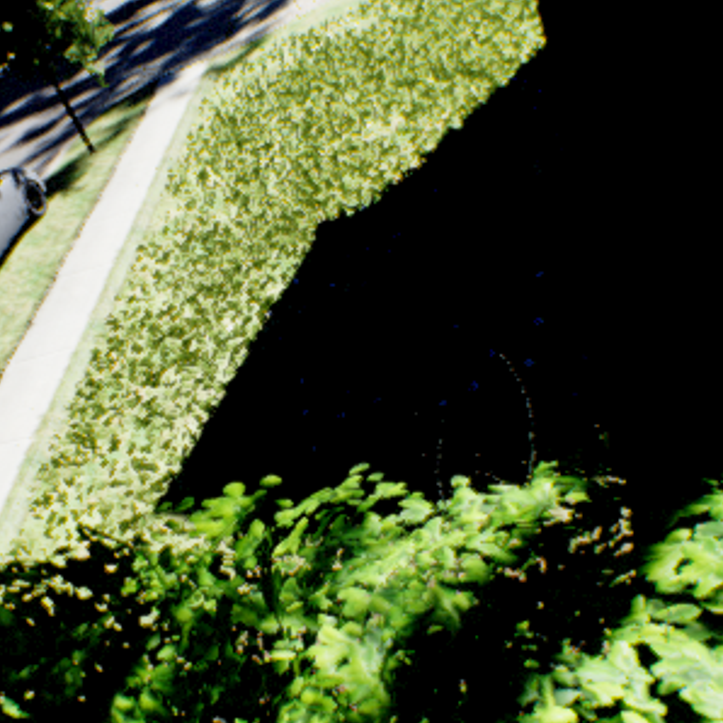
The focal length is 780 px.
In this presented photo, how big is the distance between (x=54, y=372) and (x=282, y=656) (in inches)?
342

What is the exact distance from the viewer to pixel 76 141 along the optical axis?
18.0m

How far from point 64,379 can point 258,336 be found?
9.32 ft

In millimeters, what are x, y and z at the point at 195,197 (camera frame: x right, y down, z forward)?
(-2961, -2846, 13380)

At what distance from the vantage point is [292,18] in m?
19.3

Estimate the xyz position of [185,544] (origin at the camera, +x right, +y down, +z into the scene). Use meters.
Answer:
(-1.67, 1.71, 7.03)

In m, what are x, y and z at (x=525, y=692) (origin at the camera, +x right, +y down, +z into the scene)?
(0.39, 0.82, 1.94)

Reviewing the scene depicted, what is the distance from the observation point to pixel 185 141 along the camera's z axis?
15.7m

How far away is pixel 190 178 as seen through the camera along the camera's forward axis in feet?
46.4

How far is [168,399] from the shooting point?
8966 millimetres

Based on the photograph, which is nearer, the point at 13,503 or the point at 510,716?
the point at 510,716

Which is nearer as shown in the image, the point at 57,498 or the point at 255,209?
the point at 57,498

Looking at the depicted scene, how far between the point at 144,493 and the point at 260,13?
17.3m

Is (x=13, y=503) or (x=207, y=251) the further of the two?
(x=207, y=251)

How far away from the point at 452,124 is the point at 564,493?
904 centimetres

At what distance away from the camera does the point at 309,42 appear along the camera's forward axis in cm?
1709

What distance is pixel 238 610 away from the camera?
266 cm

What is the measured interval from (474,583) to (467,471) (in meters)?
3.67

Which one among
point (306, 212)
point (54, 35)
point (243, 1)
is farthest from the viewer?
point (243, 1)

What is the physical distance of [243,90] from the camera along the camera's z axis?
16806mm

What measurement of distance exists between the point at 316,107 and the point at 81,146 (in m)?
6.68

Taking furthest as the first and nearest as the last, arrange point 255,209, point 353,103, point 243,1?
point 243,1, point 353,103, point 255,209

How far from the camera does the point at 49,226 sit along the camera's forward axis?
47.1ft
